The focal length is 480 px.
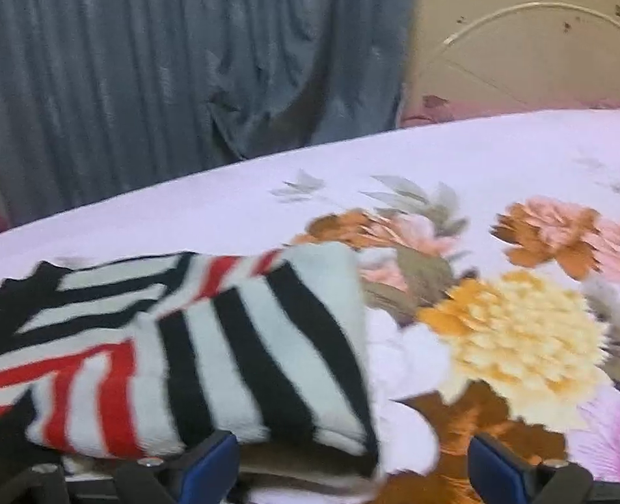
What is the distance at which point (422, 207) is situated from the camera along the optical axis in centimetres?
41.1

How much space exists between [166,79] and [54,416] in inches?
54.62

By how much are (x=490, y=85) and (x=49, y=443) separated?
174.5cm

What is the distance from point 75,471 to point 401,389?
0.177 metres

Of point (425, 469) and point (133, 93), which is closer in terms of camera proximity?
point (425, 469)

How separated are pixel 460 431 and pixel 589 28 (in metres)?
1.935

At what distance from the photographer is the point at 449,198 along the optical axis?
0.418 metres

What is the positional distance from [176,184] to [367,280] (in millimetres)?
298

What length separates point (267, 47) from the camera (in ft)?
4.538

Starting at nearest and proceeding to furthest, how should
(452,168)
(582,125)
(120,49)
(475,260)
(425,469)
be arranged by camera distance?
(425,469) → (475,260) → (452,168) → (582,125) → (120,49)

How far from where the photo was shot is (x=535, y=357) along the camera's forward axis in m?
0.245

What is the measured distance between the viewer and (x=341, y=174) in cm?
49.5

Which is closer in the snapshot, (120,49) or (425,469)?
(425,469)

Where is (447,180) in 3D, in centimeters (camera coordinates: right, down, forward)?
(13.0, -7.1, 45.1)

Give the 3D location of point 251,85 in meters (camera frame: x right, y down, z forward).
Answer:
(-0.186, -0.518, 1.442)

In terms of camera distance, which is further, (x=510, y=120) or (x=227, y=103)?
(x=227, y=103)

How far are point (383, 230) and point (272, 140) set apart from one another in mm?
1114

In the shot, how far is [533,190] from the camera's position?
0.410 meters

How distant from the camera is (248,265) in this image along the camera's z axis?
0.354 m

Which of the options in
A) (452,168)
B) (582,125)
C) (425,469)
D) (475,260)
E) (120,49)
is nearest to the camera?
(425,469)

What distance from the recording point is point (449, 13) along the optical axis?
4.847 feet

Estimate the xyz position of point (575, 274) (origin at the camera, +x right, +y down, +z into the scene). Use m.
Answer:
(0.183, 0.011, 0.301)

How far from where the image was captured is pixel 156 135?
1483mm
